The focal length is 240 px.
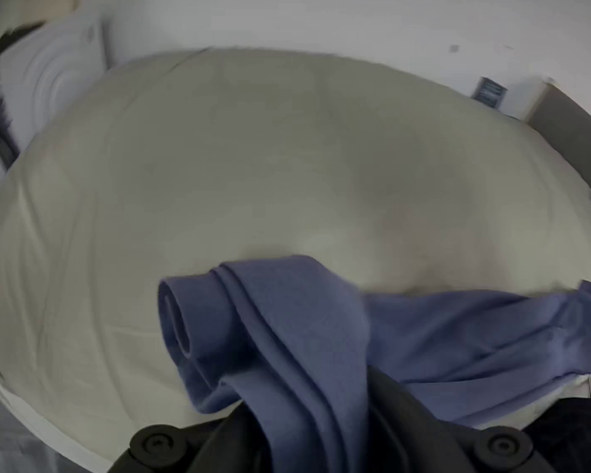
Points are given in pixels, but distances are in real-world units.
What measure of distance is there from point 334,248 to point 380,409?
0.185 m

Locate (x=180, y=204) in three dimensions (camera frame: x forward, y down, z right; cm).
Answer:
(25.7, -3.7, -13.4)

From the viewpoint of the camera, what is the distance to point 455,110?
565mm

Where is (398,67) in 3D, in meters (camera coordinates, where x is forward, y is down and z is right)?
(0.808, -0.752, 0.417)

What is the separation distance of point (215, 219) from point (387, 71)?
0.866 m

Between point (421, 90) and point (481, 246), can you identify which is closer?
point (481, 246)

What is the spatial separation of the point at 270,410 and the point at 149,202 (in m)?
0.275

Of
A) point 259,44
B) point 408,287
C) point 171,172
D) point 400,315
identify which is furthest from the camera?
point 259,44

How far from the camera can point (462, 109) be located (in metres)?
0.596

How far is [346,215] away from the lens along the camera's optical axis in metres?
0.262

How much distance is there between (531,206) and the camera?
1.070ft

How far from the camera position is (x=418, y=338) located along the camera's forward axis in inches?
6.42

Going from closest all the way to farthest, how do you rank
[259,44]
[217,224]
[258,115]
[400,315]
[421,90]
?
[400,315]
[217,224]
[258,115]
[421,90]
[259,44]

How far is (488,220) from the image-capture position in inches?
11.12

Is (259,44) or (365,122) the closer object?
(365,122)

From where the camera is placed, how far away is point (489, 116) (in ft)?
2.091

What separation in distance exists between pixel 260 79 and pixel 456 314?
592 millimetres

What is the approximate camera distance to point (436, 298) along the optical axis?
186 mm

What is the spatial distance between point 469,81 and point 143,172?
4.332 feet

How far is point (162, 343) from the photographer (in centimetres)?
17.4

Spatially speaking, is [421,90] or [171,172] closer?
[171,172]

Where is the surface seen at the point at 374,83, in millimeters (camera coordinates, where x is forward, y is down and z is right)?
(569, -445, 209)

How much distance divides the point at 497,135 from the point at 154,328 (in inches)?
35.94
